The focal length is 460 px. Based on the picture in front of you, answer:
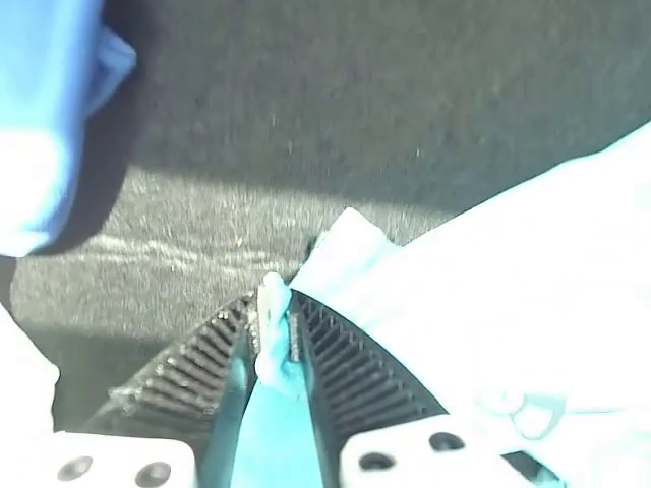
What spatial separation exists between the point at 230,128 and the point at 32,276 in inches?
3.99

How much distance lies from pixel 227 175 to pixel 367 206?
0.05 m

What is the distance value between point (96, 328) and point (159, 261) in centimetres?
4.3

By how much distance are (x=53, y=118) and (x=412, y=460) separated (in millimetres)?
141

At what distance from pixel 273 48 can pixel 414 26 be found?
0.05 m

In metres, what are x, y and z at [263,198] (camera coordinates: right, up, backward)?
(-0.019, 0.015, -0.173)

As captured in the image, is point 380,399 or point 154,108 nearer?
point 380,399

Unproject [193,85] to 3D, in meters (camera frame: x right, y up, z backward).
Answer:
(-0.041, 0.052, -0.159)

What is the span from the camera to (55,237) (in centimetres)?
18.0

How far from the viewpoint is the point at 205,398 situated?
92 millimetres

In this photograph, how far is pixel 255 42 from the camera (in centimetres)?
15.4

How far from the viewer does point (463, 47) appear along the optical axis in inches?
6.04

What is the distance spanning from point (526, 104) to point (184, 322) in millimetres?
155

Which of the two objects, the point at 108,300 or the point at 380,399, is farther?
the point at 108,300

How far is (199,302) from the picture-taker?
7.51 inches

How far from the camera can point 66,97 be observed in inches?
5.68

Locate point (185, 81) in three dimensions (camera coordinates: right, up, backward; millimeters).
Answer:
(-44, 53, -159)

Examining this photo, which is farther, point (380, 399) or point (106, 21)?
point (106, 21)

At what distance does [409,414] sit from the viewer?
8.7 cm

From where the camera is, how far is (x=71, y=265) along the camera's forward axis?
18.4cm

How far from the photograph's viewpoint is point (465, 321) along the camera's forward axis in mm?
155
